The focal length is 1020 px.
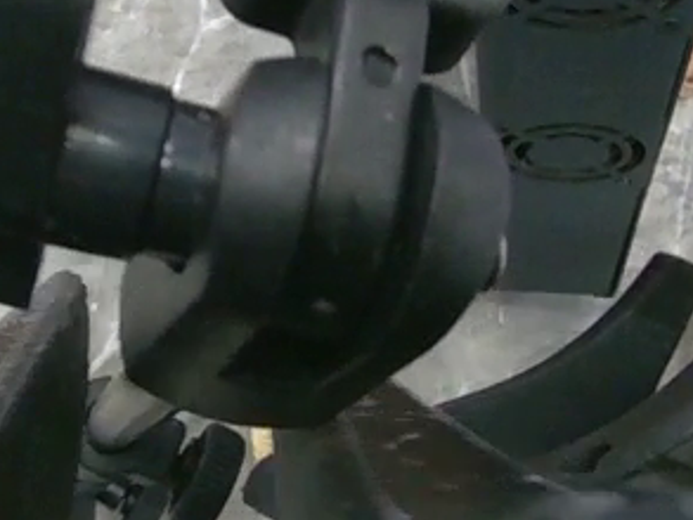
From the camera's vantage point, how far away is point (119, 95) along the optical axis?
94 mm

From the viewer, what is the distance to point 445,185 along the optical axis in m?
0.094

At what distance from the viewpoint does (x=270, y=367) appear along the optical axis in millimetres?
104

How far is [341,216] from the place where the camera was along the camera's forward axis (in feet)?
0.308

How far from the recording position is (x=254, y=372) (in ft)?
0.342

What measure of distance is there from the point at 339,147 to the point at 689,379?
0.103 m

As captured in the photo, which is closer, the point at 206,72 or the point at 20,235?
the point at 20,235

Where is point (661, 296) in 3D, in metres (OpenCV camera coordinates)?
(0.072, 0.008, 0.247)

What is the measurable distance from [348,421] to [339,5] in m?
0.040

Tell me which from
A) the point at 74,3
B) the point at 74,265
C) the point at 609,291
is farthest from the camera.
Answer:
the point at 609,291

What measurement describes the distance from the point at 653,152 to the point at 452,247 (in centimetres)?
18.1

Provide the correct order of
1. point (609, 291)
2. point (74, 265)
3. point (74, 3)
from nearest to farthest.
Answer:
point (74, 3) < point (74, 265) < point (609, 291)

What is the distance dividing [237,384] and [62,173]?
0.029 meters

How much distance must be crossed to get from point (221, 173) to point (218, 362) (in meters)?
0.021

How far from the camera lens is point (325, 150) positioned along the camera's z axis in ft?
0.309

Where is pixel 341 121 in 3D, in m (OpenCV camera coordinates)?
(-0.001, -0.013, 0.095)

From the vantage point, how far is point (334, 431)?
9.5cm

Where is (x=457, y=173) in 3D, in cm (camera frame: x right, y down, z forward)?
(1.0, -0.8, 9.5)

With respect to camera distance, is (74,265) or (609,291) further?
(609,291)

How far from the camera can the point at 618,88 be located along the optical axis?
230 mm

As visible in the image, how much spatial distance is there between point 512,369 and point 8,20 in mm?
336

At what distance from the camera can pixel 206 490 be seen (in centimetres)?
30.0

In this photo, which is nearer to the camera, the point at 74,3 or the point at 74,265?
the point at 74,3
